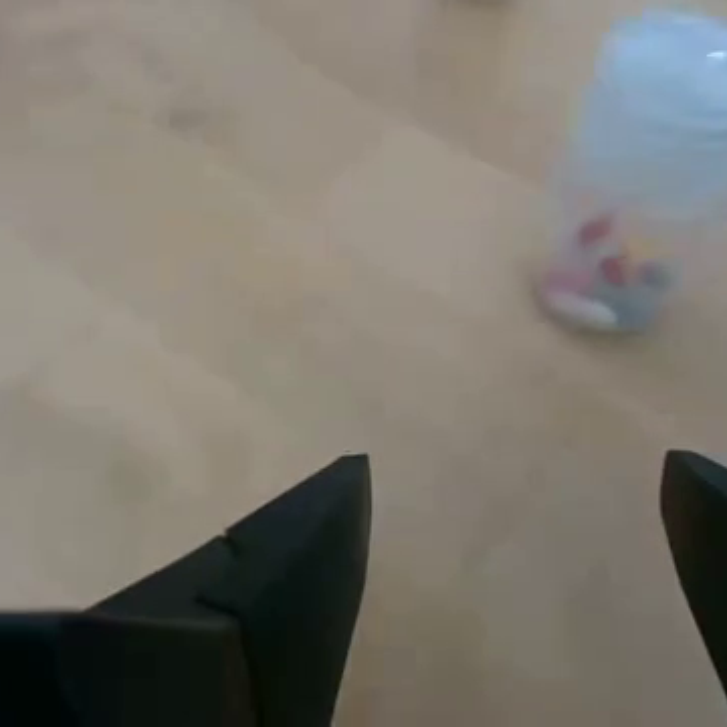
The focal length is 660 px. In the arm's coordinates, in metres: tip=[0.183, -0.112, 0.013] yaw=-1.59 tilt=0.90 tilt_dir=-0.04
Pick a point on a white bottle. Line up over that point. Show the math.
White bottle: at (679, 114)
Where the gripper would land: (504, 523)
Error right in the picture ≈ 0.025 m
Error up in the picture ≈ 0.050 m
Picture right, in the arm's axes = (cos(yaw), sin(yaw)) = (cos(-1.59), sin(-1.59)) = (-0.019, -1.000)
Picture up, in the arm's axes = (-sin(yaw), cos(yaw)) = (1.000, -0.019)
Move = error right × picture right + error up × picture up = 0.025 × (-0.019, -1.000) + 0.050 × (1.000, -0.019) = (0.050, -0.026) m
Target = tip + move = (0.183, -0.112) + (0.050, -0.026) = (0.233, -0.138) m
Distance to move = √(0.050² + (-0.026)²) = 0.056 m
Lined up before the move (within 0.02 m)? 0.056 ≥ 0.02, so no
